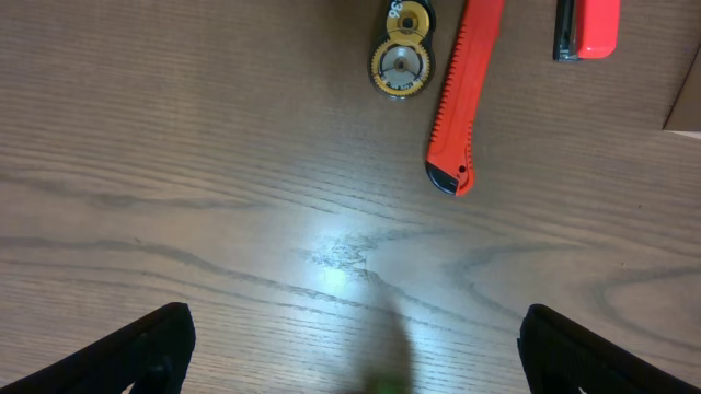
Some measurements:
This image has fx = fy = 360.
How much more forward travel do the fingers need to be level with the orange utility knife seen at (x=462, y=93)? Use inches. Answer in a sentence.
The orange utility knife seen at (x=462, y=93) lies ahead of the gripper tips, along the gripper axis, by 7.2 inches.
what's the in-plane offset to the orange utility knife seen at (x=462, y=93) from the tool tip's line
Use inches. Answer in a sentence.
In the plane at right angles to the fingers, the tool must move to align with the orange utility knife seen at (x=462, y=93) by 3.0 inches to the right and 1.1 inches up.
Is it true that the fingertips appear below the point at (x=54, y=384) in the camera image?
No.
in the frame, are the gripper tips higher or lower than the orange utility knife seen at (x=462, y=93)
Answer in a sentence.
In the frame, the gripper tips appear lower than the orange utility knife seen at (x=462, y=93).
